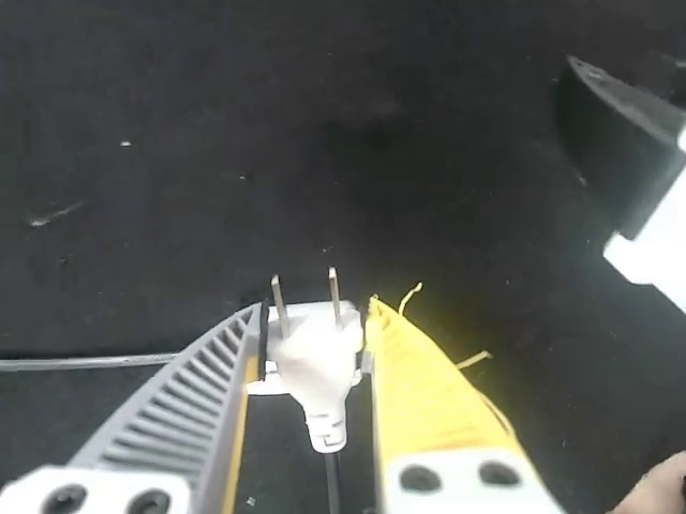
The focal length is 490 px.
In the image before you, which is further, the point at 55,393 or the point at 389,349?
the point at 55,393

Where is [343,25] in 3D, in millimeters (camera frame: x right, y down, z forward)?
(5, -88, 190)

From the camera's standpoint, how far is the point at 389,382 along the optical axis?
0.336 ft

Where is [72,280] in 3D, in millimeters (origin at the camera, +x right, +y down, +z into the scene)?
(-99, 11, 188)

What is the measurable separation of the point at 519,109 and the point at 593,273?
7.4 cm

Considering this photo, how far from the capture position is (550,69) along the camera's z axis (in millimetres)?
197

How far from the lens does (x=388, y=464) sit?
0.261ft

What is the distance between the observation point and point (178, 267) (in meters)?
0.19

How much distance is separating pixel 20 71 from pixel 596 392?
0.26 m

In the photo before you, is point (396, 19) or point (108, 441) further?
point (396, 19)

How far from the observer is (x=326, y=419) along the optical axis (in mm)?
141

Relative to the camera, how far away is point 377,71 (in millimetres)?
192

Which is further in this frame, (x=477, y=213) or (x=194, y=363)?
(x=477, y=213)

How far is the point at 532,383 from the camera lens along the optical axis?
0.20m

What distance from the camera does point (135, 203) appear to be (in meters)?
0.19

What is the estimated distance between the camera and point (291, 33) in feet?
0.62

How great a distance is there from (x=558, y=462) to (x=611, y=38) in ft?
0.58

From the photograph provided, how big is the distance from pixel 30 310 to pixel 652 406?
255mm

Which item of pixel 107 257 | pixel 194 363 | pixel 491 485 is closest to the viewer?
pixel 491 485

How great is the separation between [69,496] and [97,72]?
0.16 meters

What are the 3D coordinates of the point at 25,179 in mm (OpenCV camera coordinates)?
(-115, -27, 185)

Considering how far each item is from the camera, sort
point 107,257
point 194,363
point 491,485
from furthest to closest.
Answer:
point 107,257 > point 194,363 > point 491,485

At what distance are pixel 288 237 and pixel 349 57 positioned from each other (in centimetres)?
7.4
